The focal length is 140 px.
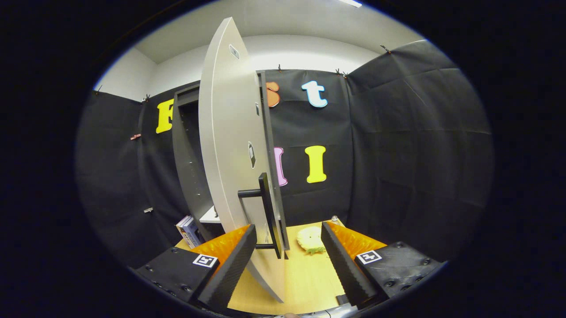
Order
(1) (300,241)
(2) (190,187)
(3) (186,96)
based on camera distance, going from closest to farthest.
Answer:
(3) (186,96) < (2) (190,187) < (1) (300,241)

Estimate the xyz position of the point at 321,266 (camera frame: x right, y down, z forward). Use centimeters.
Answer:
(15.8, 52.9, 48.1)

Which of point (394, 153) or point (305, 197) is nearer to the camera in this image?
point (394, 153)

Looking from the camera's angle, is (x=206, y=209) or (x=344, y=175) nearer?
(x=206, y=209)

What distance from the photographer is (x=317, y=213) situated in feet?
3.47

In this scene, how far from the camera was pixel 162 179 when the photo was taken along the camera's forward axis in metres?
0.74

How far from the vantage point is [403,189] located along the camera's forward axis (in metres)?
0.59

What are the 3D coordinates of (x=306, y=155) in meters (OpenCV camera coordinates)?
(0.133, -0.075, 0.978)

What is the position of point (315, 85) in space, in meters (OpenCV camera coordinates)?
(0.211, -0.671, 0.897)

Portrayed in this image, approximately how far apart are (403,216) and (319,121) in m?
0.89

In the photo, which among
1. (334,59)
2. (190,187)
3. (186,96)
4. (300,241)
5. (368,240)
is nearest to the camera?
(368,240)

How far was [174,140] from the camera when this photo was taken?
0.40 meters

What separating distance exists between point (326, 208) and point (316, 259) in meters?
0.56

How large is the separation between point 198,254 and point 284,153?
35.76 inches

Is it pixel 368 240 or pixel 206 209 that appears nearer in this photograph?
pixel 368 240

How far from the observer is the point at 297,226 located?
2.878 ft

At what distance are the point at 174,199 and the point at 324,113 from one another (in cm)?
128.3

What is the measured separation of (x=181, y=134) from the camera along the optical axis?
440 millimetres

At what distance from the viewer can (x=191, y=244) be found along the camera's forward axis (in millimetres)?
536

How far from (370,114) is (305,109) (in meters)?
0.44

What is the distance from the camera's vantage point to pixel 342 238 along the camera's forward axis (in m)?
0.10

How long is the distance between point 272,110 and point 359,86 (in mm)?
656

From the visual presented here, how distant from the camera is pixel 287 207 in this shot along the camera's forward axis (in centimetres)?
102.2
